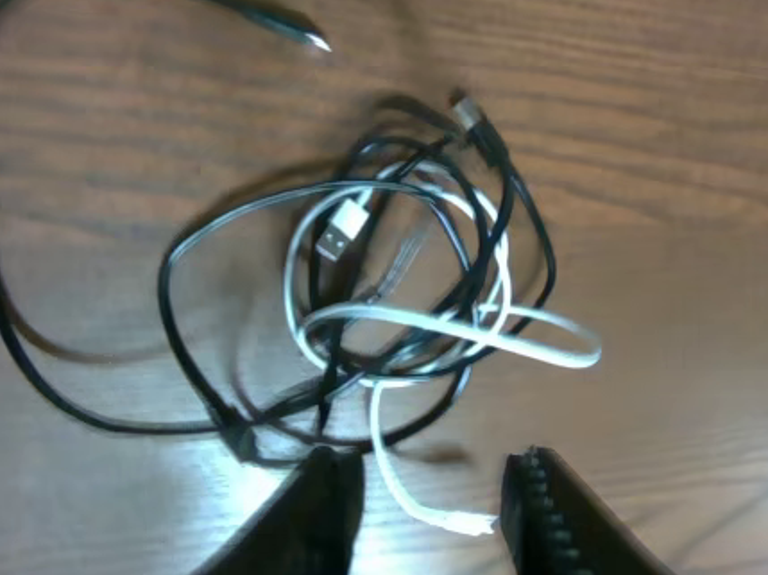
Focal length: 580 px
### my fingertips and the knot @ <416, 321>: how far apart, in cm? A rough figure will do. Digits only.
18

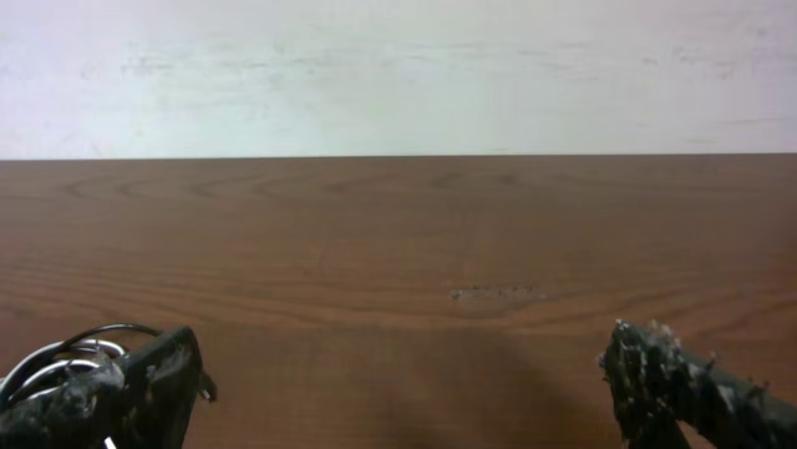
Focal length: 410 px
### my fingertips and the coil @ <62, 363>: how far apart, in cm? A rough figure will do. Digits only.
31

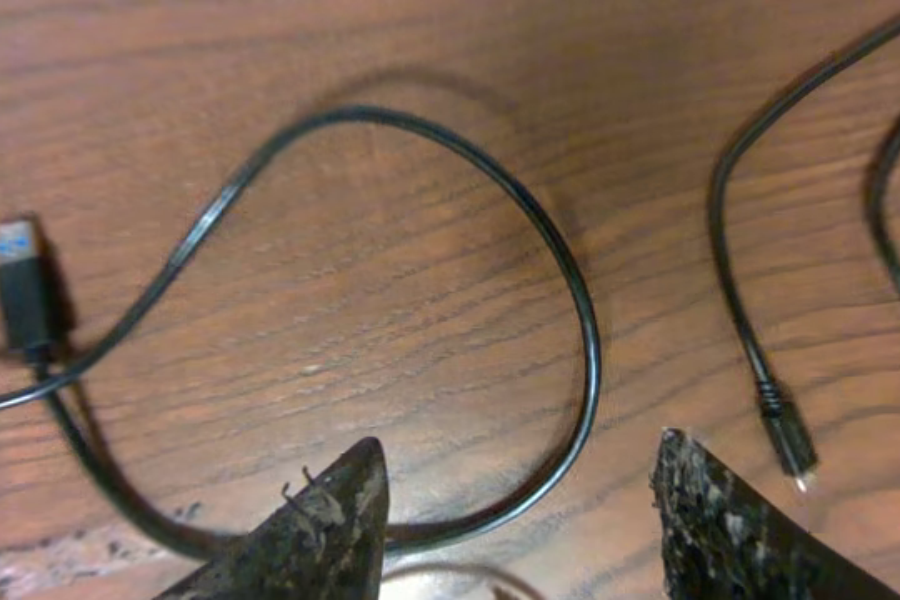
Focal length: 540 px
### my fingertips and the USB plug @ <24, 284>: how far apart, in cm? A rough figure will do. Digits only.
18

